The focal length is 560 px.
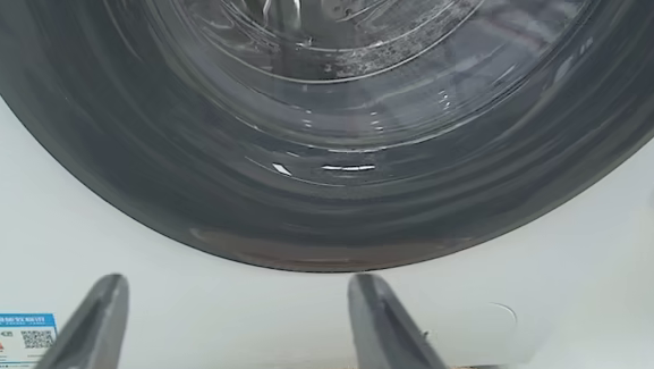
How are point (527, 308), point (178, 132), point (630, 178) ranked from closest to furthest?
1. point (178, 132)
2. point (630, 178)
3. point (527, 308)

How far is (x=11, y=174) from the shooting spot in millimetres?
382

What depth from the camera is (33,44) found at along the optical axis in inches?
12.51

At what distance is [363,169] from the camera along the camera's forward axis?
43.0 cm

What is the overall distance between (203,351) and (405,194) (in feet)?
0.848

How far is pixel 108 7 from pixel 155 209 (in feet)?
0.449

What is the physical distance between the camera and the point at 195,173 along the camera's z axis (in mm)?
386

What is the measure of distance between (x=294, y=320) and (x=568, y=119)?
284mm

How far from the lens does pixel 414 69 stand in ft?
1.461

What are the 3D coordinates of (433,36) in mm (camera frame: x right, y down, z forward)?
(77, -107, 443)

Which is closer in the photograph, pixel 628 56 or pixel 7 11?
pixel 7 11

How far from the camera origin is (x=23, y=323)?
46.5 cm

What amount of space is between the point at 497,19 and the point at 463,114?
6.9 centimetres

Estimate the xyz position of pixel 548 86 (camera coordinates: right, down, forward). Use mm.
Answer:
(159, -69, 442)

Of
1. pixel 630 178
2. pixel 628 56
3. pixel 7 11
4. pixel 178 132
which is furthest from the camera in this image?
pixel 630 178

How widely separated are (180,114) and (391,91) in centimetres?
16.2

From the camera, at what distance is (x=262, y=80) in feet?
1.329

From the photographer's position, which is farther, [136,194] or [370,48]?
[370,48]

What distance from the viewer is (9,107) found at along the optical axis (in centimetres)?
35.5

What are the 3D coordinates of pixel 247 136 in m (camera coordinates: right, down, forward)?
(-0.056, -0.033, 0.399)

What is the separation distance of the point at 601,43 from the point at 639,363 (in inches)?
23.22

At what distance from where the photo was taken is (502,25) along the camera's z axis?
444 millimetres

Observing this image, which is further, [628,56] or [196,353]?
[196,353]
